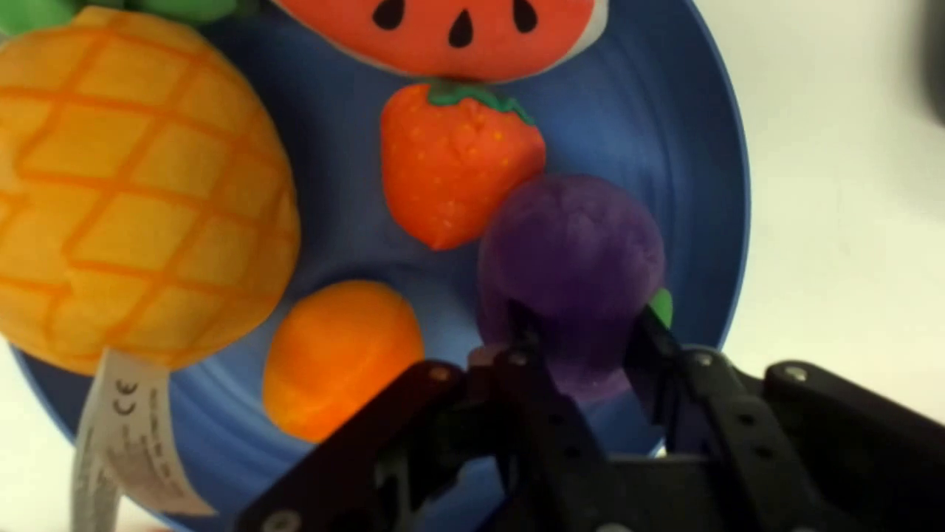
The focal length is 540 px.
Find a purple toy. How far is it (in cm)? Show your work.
Location: (572, 259)
Edge pixels: (480, 253), (642, 307)
Size in pixels = √((642 - 480)² + (307 - 253)²) = 171 px
True size ≈ 4.9 cm
Depth = focal length · true size / size in pixels = 540 · 4.9 / 171 = 15.5 cm
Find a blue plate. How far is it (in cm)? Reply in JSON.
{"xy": [635, 111], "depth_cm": 21.3}
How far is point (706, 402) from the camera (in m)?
0.104
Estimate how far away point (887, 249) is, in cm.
24.8
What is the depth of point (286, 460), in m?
0.216
